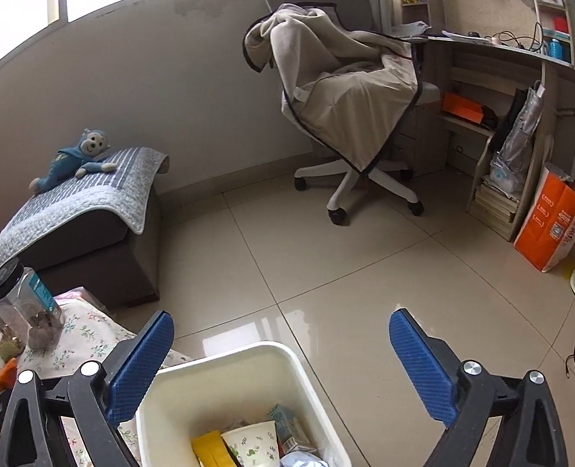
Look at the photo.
How far is the white bin at (240, 393) from where the picture was taken? Measure in cm. Answer in a sentence.
=> Its depth is about 33.5 cm.
How far is the spot at (215, 421) from where the picture was taken? Measure in cm. Answer in a sentence.
=> Its depth is about 35.0 cm.
How far is the spot at (217, 145) from where the picture was taken? Measure in cm. Answer in a sentence.
=> Its depth is about 115.5 cm.
How far is the spot at (159, 263) from where the picture was taken? Measure in cm. Answer in a sentence.
=> Its depth is about 87.3 cm.
How far is the spot at (157, 57) from where the picture was taken? Measure in cm. Answer in a sentence.
=> Its depth is about 83.2 cm.
How far is the spot at (145, 288) from where the picture was taken? Measure in cm. Answer in a sentence.
=> Its depth is about 68.3 cm.
Give the 3D distance separating the white bin at (240, 393) and the spot at (159, 263). Measure in cm. Answer in a sentence.
=> It's about 67.6 cm.
Given the spot at (78, 264) and the spot at (395, 203), return the one farther from the camera. Answer in a sentence.
=> The spot at (395, 203) sits farther back.
